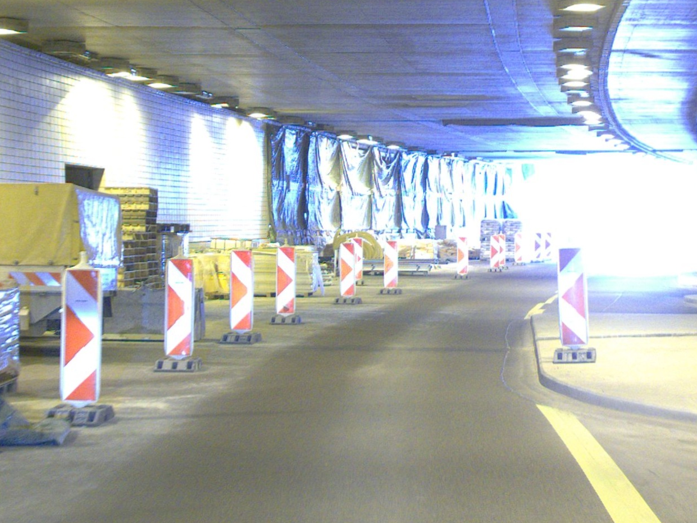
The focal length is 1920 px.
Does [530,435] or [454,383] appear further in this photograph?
[454,383]

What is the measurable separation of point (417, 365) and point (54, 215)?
425cm

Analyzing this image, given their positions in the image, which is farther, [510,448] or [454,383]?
[454,383]

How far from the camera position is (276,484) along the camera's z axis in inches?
447

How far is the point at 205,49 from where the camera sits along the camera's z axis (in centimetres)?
3235

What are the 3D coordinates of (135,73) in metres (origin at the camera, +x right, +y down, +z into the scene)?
(-3.96, -3.47, 35.70)

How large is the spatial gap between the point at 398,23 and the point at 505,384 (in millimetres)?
10415

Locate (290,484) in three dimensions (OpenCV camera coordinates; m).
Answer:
(-0.35, 1.32, 11.46)

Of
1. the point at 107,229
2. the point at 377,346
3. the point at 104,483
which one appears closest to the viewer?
the point at 104,483

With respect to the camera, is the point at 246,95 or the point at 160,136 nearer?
the point at 160,136

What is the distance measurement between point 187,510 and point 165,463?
6.87ft

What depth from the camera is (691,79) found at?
38.7m

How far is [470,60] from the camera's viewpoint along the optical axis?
113 ft

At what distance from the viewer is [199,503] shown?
1067 centimetres

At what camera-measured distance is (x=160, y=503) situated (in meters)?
10.6

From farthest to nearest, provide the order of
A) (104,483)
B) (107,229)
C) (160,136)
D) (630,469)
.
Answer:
(160,136), (107,229), (630,469), (104,483)

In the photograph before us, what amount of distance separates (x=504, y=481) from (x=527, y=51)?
70.6ft

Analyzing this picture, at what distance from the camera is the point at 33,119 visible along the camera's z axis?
30881 mm

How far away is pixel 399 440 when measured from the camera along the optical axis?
1395cm

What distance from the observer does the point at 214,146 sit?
148 feet

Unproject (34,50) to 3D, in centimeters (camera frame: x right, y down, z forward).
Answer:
(-502, -336, 3081)

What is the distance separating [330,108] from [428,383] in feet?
103

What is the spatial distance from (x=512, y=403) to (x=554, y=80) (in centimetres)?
2310
